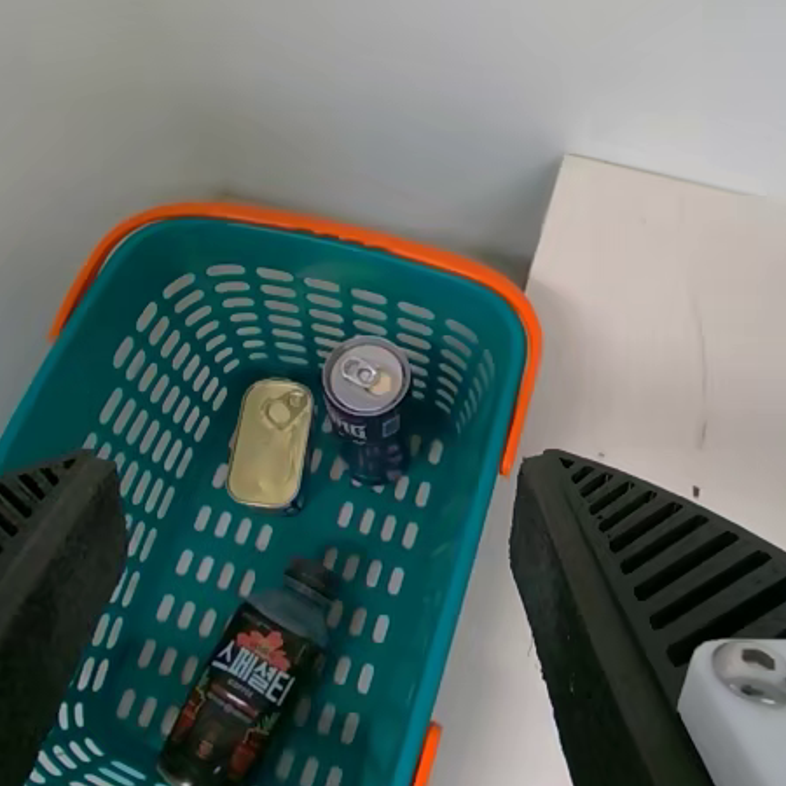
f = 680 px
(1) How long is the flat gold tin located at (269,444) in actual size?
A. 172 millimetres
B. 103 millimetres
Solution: B
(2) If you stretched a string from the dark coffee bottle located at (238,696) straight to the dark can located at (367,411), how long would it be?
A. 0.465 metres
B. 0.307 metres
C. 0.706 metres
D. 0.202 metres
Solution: D
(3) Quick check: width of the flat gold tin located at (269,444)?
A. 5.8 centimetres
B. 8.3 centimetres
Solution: A
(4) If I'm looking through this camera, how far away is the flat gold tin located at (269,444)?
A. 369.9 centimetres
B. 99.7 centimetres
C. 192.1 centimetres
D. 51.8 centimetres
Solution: D
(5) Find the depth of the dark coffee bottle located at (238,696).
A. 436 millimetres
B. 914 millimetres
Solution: A
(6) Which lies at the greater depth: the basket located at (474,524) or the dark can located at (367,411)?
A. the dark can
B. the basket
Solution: A
